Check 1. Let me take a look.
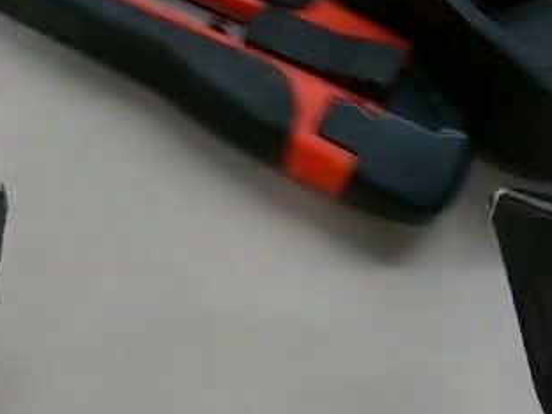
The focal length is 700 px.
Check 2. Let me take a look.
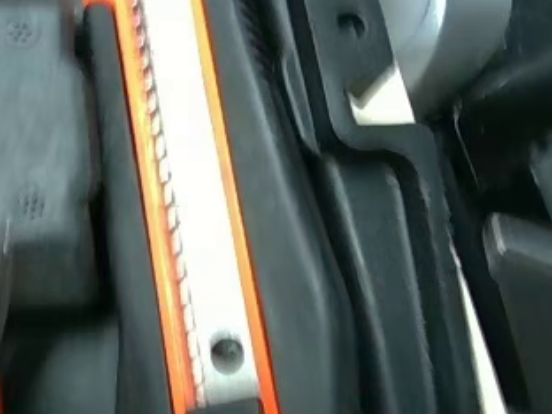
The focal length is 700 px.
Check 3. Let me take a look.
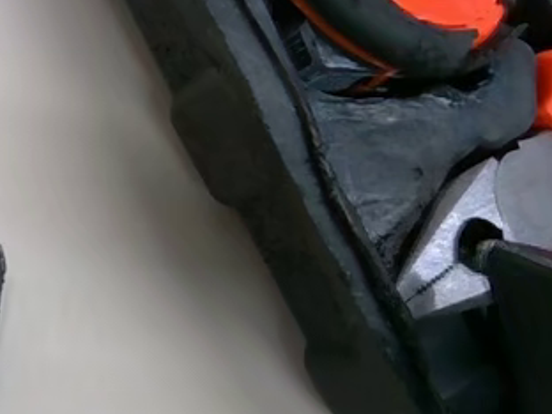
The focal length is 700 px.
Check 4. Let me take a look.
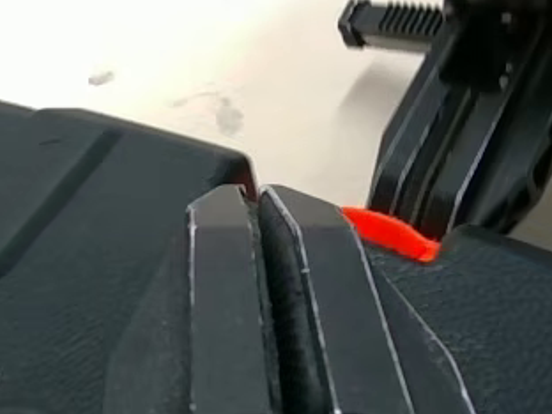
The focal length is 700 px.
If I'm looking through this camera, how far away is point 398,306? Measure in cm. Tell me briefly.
Roughly 7.0 centimeters from the viewpoint.
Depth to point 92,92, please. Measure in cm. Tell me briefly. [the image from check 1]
Roughly 16.9 centimeters from the viewpoint.
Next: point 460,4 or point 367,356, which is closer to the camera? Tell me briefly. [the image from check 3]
Point 367,356, by the look of it.
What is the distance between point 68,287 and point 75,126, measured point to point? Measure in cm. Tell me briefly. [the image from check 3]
The distance is about 2.7 centimeters.
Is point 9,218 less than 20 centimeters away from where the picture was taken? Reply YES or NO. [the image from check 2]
YES.
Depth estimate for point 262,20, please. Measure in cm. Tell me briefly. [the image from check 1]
17.7 centimeters from the camera.
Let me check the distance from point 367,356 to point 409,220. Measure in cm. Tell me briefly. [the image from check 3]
About 2.7 centimeters.
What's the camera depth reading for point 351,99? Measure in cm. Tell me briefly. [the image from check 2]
Maybe 11.7 centimeters.
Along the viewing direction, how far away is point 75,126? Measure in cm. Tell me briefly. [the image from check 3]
Somewhere near 11.5 centimeters.
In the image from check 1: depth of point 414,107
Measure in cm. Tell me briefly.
The depth is 17.1 centimeters.
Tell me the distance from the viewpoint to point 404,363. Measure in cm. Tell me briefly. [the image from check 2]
About 10.4 centimeters.
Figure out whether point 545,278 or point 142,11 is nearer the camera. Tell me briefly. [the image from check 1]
That would be point 545,278.
